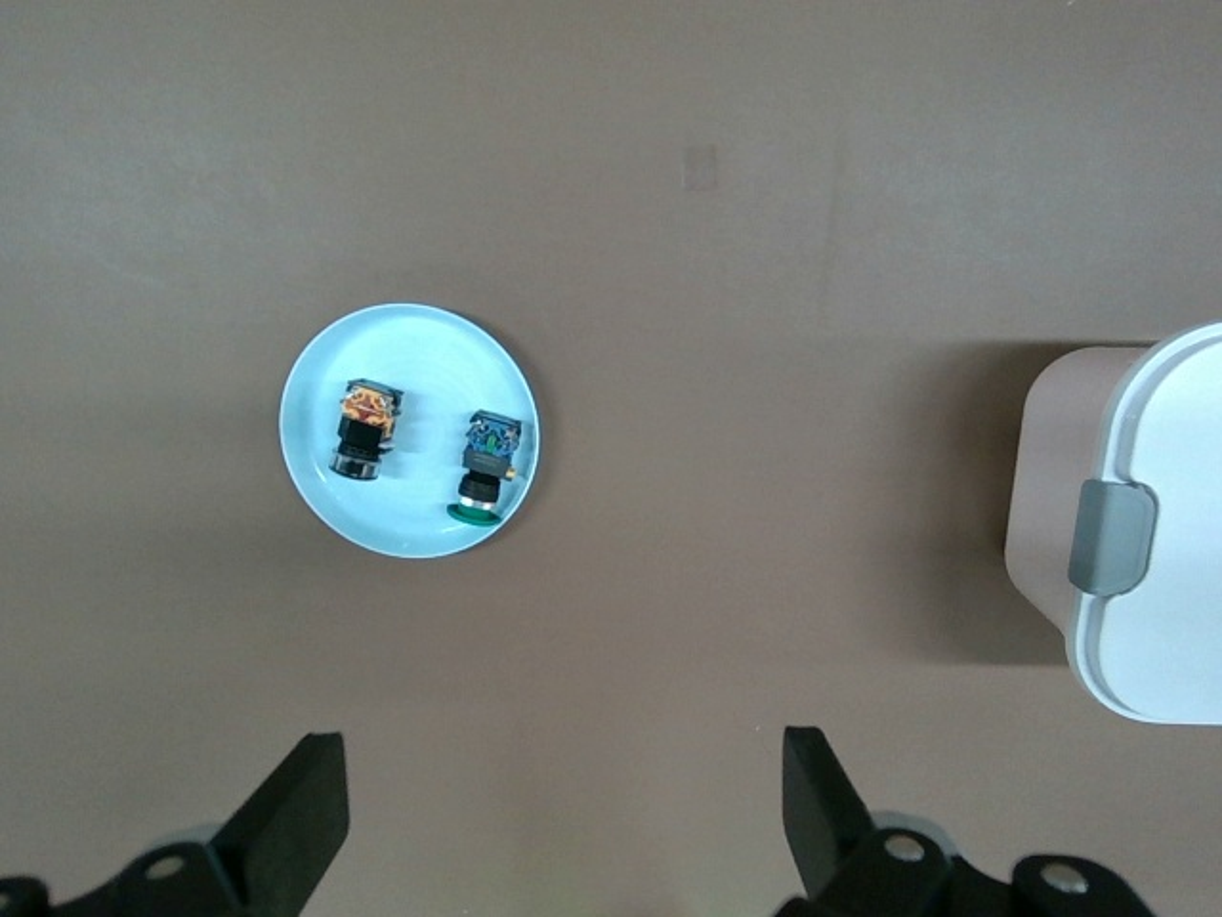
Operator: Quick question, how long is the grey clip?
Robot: 6.6cm
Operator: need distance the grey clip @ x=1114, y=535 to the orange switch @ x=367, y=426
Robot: 46.8cm
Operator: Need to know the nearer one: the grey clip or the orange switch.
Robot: the grey clip
